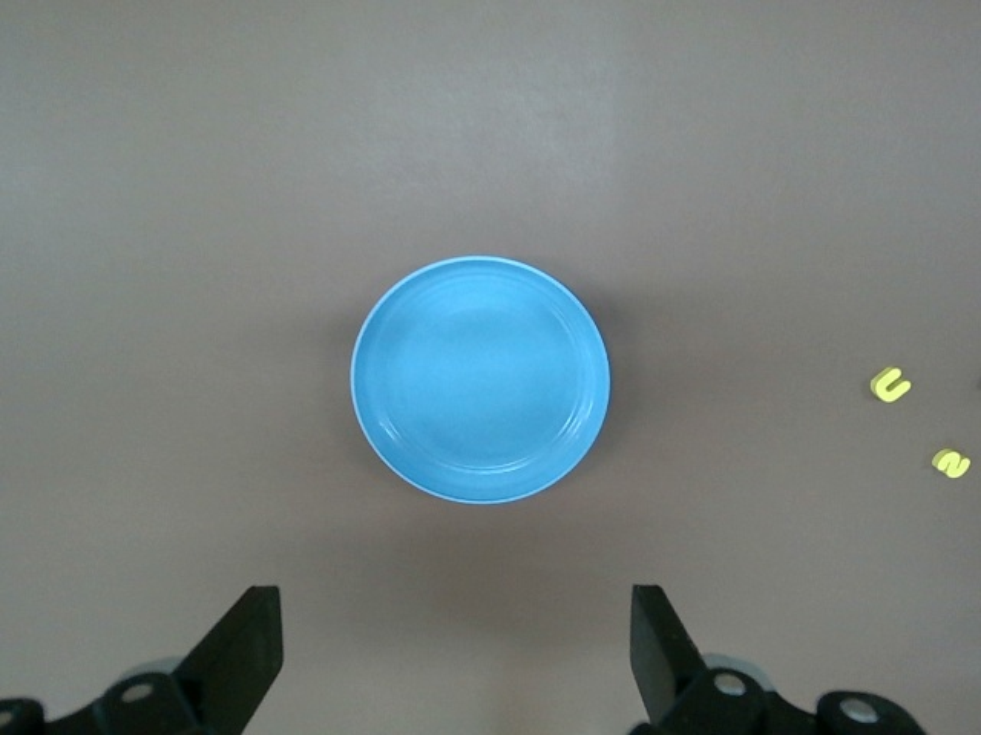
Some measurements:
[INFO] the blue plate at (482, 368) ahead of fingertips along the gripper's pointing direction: 0.31 m.
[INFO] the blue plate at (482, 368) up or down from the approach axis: Up.
